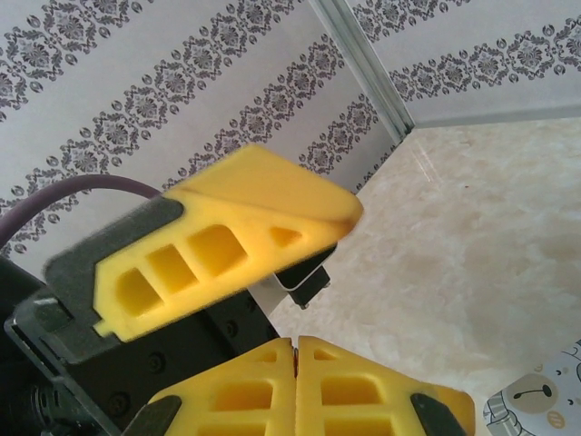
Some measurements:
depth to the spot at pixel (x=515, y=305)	33 cm.
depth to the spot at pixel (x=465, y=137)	57 cm.
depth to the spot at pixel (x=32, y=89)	48 cm.
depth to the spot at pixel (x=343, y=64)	69 cm.
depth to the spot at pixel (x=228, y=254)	8 cm.
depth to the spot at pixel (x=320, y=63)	67 cm.
